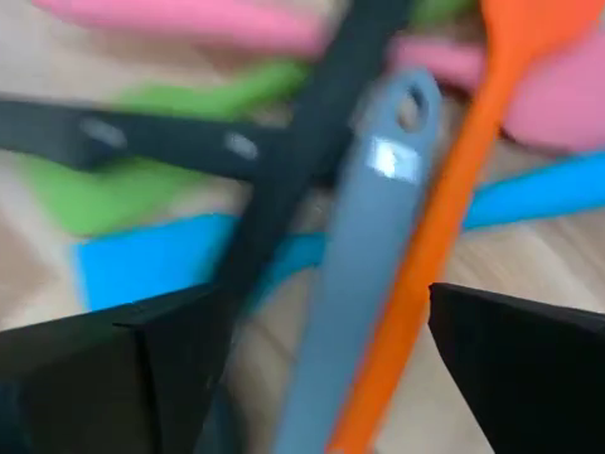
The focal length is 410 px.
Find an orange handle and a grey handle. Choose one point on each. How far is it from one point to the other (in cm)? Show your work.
Orange handle: at (445, 215), depth ~ 12.2 cm
Grey handle: at (363, 252), depth ~ 11.9 cm
Difference across the image ~ 2.7 cm
Depth difference = 12.2 - 11.9 = 0.3 cm
Total distance = sqrt(difference across the image**2 + depth difference**2) = sqrt(2.7**2 + 0.3**2) = 2.7 cm
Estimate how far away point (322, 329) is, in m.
0.12
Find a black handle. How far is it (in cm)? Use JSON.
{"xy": [294, 164], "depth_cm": 11.9}
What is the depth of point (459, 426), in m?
0.14
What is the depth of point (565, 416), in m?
0.07
